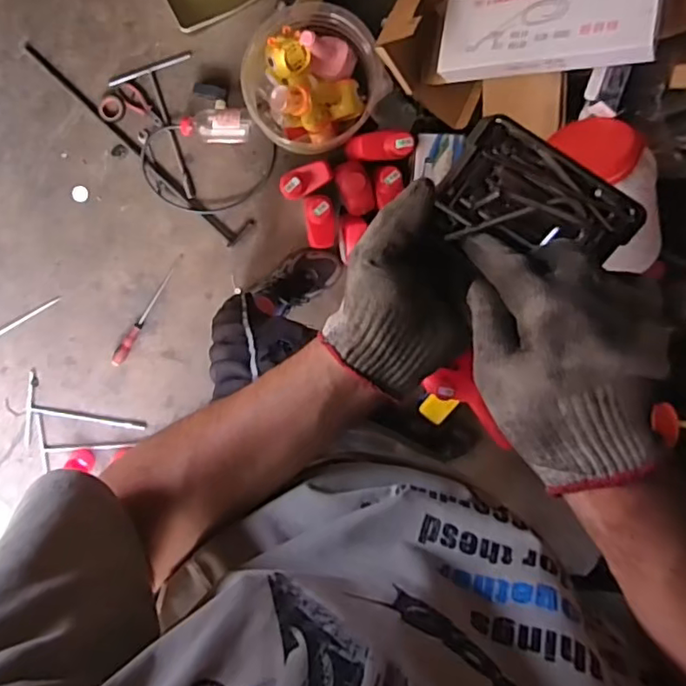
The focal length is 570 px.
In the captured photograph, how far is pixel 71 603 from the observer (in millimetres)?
260

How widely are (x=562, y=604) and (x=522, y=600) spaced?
19 millimetres

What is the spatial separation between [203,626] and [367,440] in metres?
0.247

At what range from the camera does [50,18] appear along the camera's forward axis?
3.743 feet

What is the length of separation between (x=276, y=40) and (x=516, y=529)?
3.120 feet

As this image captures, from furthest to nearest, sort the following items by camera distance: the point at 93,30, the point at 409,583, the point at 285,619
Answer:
the point at 93,30 → the point at 409,583 → the point at 285,619

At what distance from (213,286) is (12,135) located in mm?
599

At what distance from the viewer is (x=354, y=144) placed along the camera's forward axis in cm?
112.8

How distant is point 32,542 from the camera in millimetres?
282

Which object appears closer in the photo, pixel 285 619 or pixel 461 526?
pixel 285 619

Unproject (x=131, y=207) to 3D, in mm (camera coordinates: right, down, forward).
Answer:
(-508, -326, 1268)

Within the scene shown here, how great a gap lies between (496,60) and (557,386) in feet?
2.755

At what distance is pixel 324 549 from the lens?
14.09 inches

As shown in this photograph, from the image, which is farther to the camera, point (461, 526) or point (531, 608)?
point (461, 526)

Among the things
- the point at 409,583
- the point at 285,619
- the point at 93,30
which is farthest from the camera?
the point at 93,30

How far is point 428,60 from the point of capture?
104.9cm

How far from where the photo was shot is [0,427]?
4.533ft

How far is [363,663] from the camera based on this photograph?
25.0cm

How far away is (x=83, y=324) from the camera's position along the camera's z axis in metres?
1.335

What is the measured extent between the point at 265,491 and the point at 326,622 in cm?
13.5

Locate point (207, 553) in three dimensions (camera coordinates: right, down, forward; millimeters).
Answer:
(-91, 135, 380)

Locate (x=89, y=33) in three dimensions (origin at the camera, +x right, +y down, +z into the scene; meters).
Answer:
(-0.587, -0.718, 1.164)

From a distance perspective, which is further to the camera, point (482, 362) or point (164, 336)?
point (164, 336)
